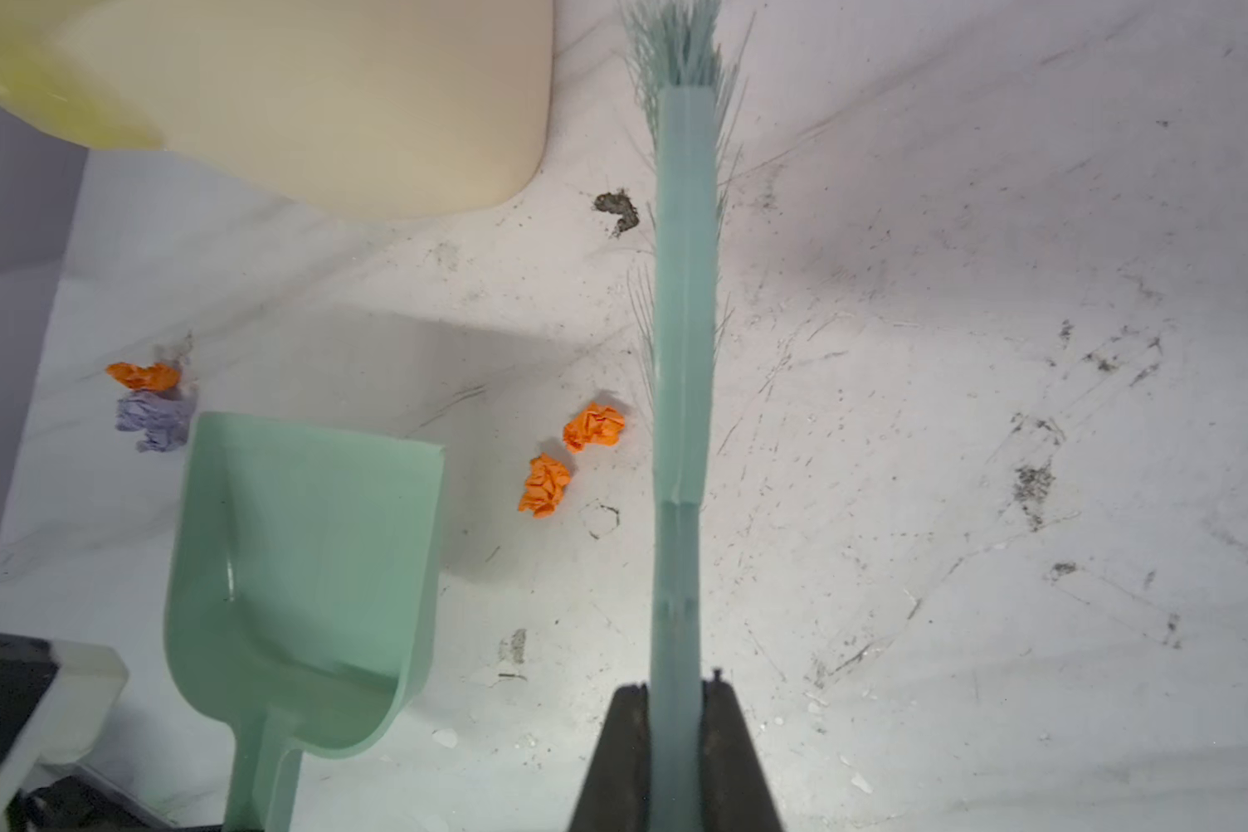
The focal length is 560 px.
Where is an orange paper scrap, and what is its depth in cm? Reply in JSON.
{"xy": [548, 480], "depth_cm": 31.5}
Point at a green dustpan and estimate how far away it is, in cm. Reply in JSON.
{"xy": [299, 615], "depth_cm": 28.0}
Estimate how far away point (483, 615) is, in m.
0.331
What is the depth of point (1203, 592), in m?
0.233
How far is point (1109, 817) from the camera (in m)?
0.235
